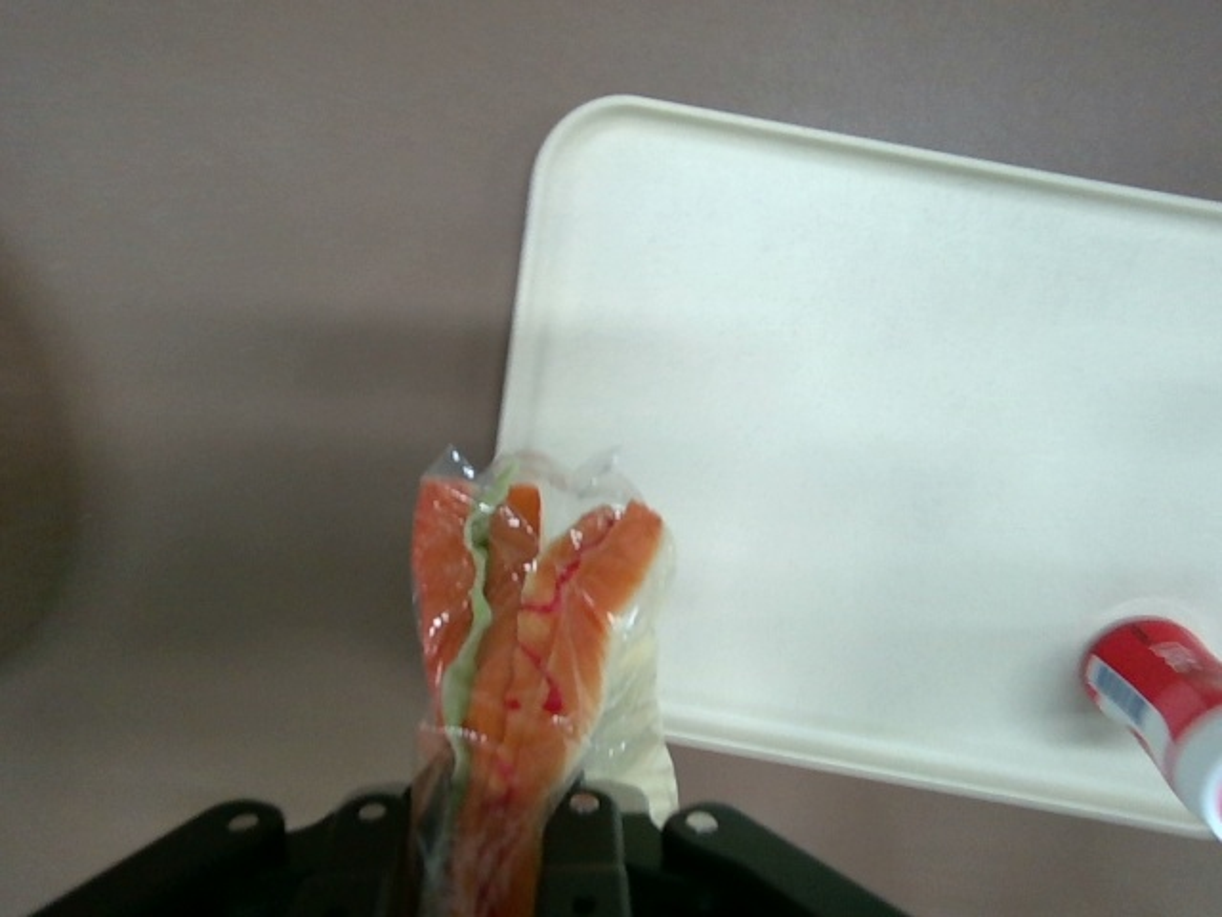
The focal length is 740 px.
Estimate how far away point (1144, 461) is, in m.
0.309
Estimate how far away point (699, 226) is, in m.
0.294
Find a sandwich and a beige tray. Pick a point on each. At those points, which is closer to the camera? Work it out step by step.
Sandwich: at (526, 639), depth: about 14.2 cm
Beige tray: at (860, 383), depth: about 30.6 cm
Comparison: 14.2 < 30.6
Closer to the camera: sandwich
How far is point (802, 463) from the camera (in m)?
0.315
